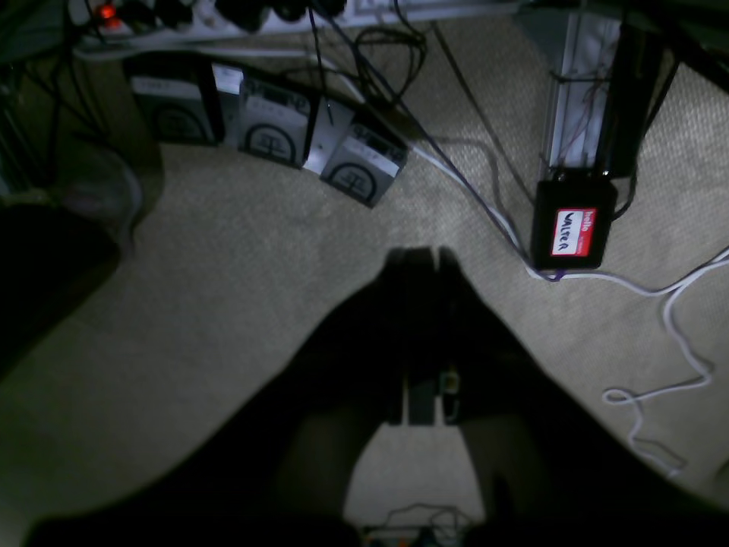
Prompt: Which is nearer to the camera, would you say: the red name label @ (573, 232) or the point at (707, 327)?
Response: The red name label @ (573, 232)

Prompt: Which is nearer to the camera, would you say: the point at (633, 201) or the point at (250, 349)?
Response: The point at (633, 201)

Prompt: Which is nearer to the camera, would you say: the point at (627, 223) or the point at (642, 331)?
Response: The point at (627, 223)

Prompt: Which is nearer to the camera, would you say: the point at (636, 260) or the point at (279, 120)?
Response: The point at (279, 120)

Prompt: Roughly how far is the point at (250, 349) from the red name label @ (573, 232) in the actual scene?
Response: Approximately 69.6 cm

